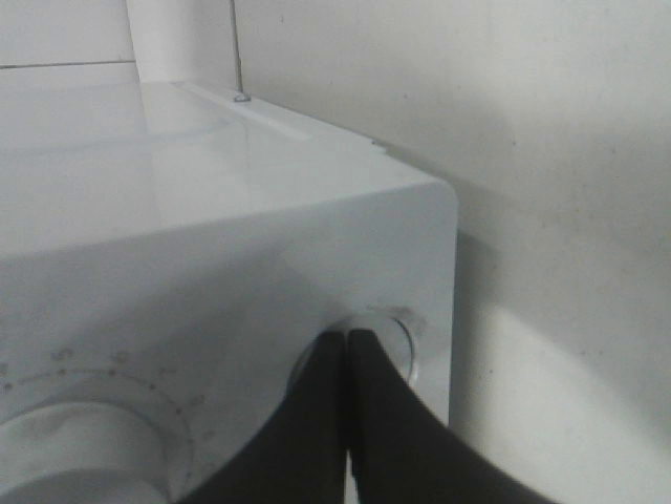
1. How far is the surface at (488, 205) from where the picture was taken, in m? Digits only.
0.139
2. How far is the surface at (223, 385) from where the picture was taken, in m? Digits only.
0.109
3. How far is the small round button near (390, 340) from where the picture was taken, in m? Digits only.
0.125
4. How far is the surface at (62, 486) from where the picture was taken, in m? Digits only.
0.085
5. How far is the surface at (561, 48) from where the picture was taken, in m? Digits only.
0.113
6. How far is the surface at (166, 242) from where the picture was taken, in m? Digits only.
0.096
